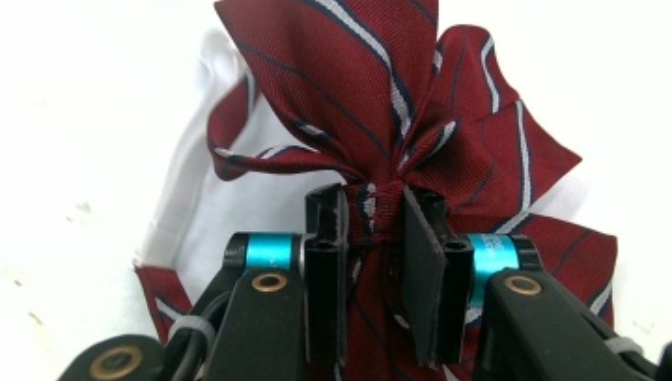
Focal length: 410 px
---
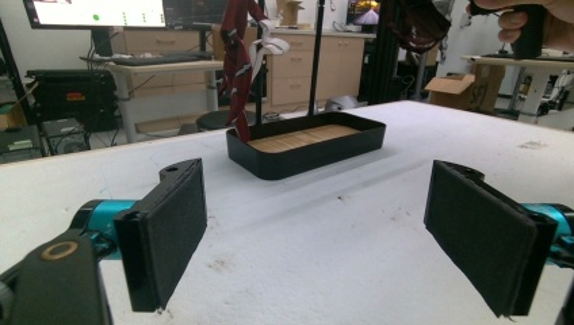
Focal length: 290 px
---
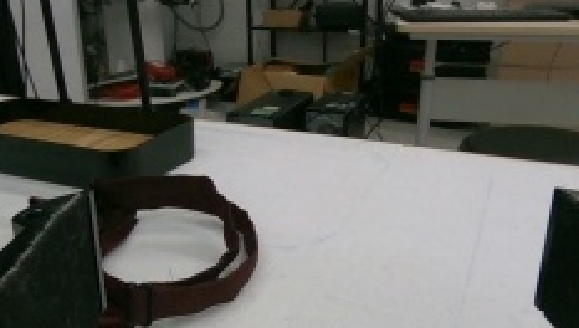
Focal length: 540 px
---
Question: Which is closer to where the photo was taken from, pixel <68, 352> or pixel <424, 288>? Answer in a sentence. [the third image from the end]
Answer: In the comparison between pixel <68, 352> and pixel <424, 288>, the closer to the camera is pixel <424, 288>.

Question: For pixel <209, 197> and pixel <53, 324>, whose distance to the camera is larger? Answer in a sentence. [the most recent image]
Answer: Of pixel <209, 197> and pixel <53, 324>, the one sitting further away is pixel <209, 197>.

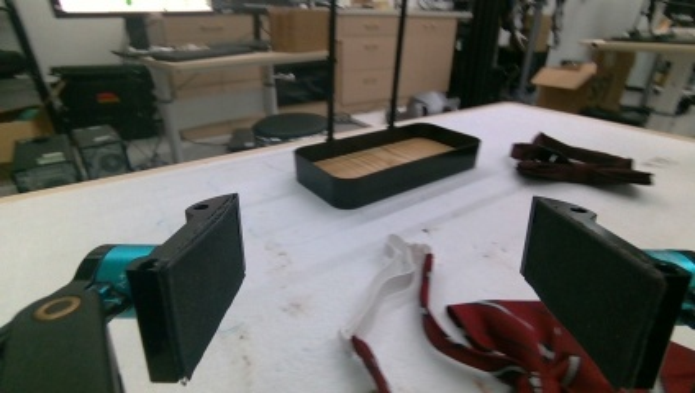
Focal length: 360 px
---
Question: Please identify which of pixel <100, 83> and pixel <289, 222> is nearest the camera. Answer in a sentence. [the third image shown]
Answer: Of pixel <100, 83> and pixel <289, 222>, the one in front from the camera's view is pixel <289, 222>.

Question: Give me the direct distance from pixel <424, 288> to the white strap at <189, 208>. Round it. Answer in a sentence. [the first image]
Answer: The white strap at <189, 208> lies at a distance from pixel <424, 288> of about 11 cm.

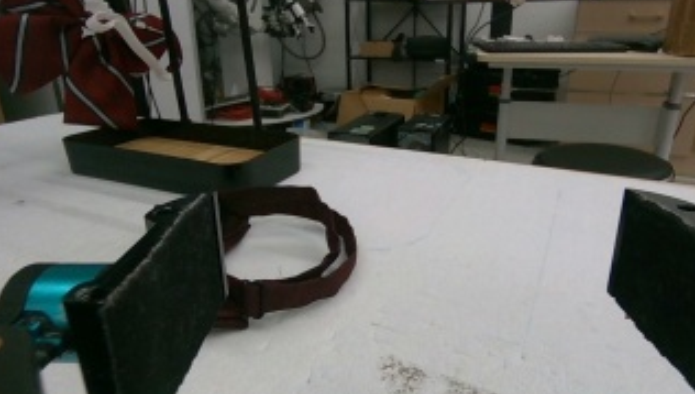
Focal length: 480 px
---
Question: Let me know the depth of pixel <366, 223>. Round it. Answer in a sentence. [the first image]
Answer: The distance between the lens and pixel <366, 223> is 9 cm.

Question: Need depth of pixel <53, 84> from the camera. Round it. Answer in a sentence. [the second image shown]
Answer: Measured from the camera, pixel <53, 84> is 220 cm away.

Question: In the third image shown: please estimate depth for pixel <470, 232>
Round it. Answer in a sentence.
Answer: The distance from the camera to pixel <470, 232> comes out to 31 cm.

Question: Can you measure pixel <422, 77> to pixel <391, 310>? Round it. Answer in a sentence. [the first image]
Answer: As the crow flies, pixel <422, 77> to pixel <391, 310> is 5 cm.

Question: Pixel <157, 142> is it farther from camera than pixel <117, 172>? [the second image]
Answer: yes

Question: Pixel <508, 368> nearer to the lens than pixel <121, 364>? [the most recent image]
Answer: no

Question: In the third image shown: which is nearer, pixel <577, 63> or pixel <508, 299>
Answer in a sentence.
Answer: Of pixel <577, 63> and pixel <508, 299>, the lower depth value goes to pixel <508, 299>.

